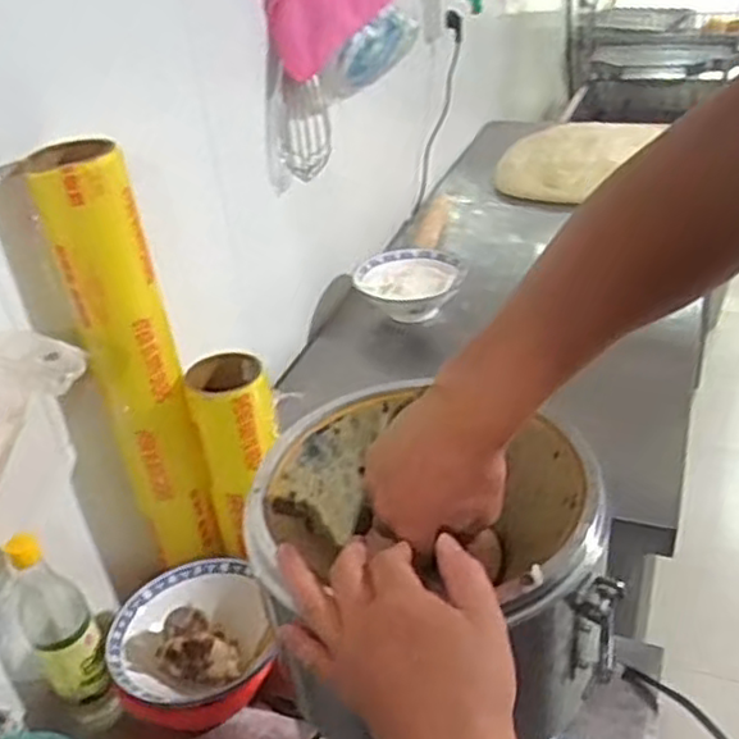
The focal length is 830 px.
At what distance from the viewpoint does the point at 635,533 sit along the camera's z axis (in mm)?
982

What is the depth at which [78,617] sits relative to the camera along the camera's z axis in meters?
0.872

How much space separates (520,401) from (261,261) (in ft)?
3.976

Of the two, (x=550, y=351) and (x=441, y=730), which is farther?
(x=550, y=351)

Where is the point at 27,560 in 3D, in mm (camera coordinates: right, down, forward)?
(-331, 185, 802)

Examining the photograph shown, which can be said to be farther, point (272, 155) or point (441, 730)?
point (272, 155)

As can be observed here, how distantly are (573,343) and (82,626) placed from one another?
63.3 centimetres

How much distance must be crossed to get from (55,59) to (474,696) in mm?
1145

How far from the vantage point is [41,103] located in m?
1.267

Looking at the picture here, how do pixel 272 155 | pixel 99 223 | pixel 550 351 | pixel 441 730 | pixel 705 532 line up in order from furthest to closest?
pixel 705 532, pixel 272 155, pixel 99 223, pixel 550 351, pixel 441 730

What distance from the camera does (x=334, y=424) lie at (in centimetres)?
63.1

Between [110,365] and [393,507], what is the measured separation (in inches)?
17.55

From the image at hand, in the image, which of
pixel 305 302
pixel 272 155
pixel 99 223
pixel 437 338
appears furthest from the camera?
pixel 305 302

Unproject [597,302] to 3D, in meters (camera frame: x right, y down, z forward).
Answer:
(0.121, -0.035, 0.441)

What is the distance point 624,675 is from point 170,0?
3.413 feet

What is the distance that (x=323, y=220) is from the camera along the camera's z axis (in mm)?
1826

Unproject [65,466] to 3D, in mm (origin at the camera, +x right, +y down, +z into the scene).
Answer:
(-335, 107, 916)

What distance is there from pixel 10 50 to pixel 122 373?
0.618m

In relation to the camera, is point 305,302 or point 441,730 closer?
point 441,730

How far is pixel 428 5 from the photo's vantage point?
5.479 feet

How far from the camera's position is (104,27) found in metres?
1.196

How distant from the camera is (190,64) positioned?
126.2 centimetres

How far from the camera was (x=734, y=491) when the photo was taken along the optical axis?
2076mm
